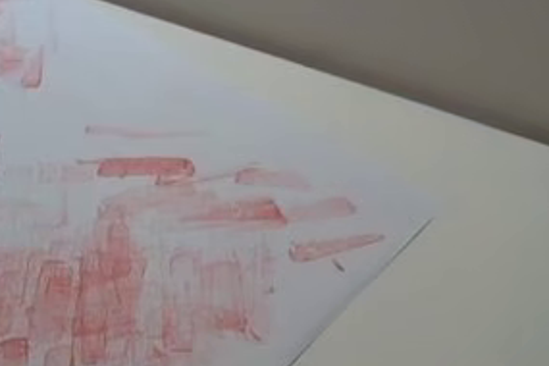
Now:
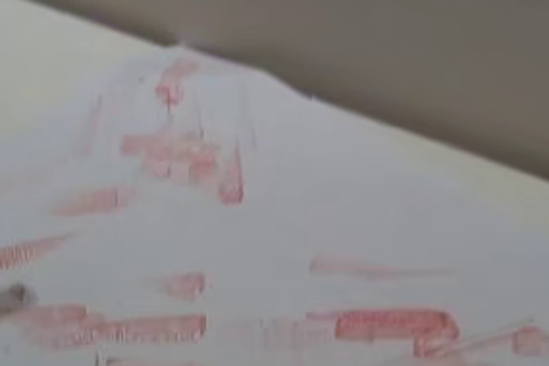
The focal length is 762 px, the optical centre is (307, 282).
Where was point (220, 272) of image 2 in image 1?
[12, 134]
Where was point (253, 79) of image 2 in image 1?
[61, 1]
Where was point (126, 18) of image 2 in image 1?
out of view
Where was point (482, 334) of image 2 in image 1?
[213, 172]
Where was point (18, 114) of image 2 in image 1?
out of view
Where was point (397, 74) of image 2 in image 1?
out of view
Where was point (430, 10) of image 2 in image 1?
out of view
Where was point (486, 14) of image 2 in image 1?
out of view
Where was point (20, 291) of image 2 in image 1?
out of view
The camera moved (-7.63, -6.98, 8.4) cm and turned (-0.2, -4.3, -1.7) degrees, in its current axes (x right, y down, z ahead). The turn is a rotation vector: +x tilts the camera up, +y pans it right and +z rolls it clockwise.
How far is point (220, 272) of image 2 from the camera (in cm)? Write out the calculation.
In image 1: (12, 134)
Lens distortion: small
Corrected for the turn = (12, 134) rotated by (0.2, 4.3, 1.7) degrees = (80, 127)
Parallax in y = 127 − 272 = -145 px
Pixels from centre = 127 − 282 = -155 px
Depth = (focal length × move down − pixels from centre × move ahead) ÷ parallax = (762 × (-6.98) − (-155) × 8.4) ÷ (-145) = (-5318.76 − (-1302)) ÷ (-145) = -4016.76 ÷ (-145) = 27.7 cm
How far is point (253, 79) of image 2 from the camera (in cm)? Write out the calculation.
In image 1: (61, 1)
Lens distortion: small
Corrected for the turn = (61, 1) rotated by (0.2, 4.3, 1.7) degrees = (131, -2)
Parallax in x = 131 − 253 = -122 px
Pixels from centre = 131 − 307 = -176 px
Depth = (focal length × move right − pixels from centre × move ahead) ÷ parallax = (762 × (-7.63) − (-176) × 8.4) ÷ (-122) = (-5814.06 − (-1478.4)) ÷ (-122) = -4335.66 ÷ (-122) = 35.5 cm
